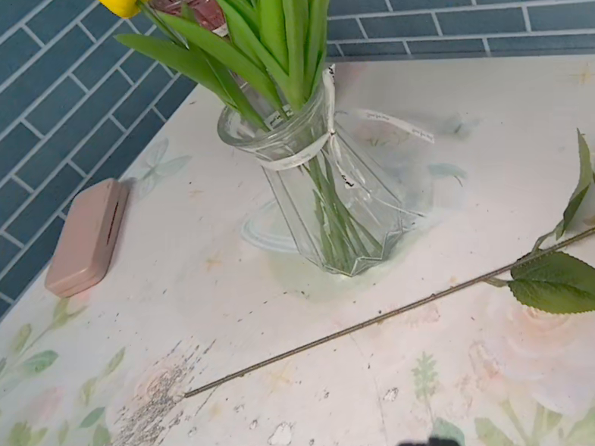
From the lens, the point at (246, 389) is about 50.9 centimeters away.
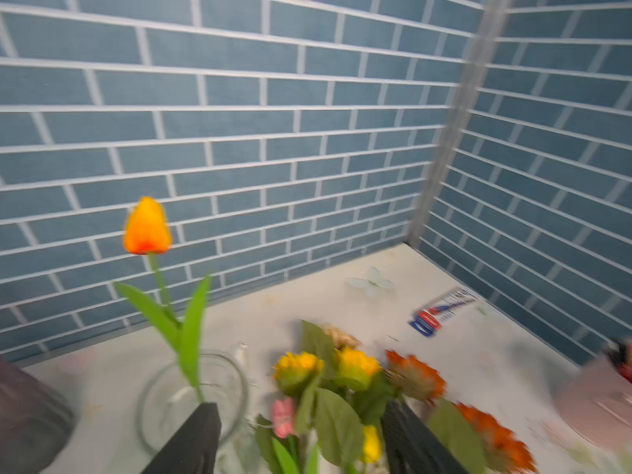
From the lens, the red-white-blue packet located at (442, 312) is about 57.0 centimeters away.
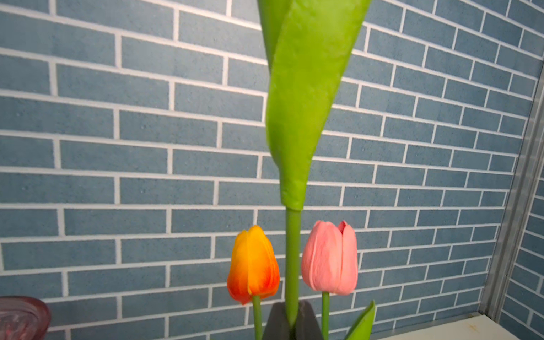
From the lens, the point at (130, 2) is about 29.5 centimeters away.
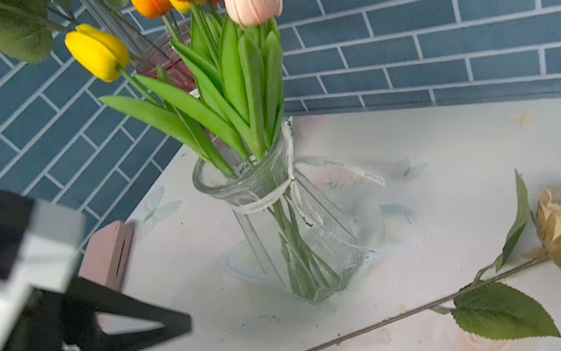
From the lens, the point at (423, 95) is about 62.5 centimeters away.
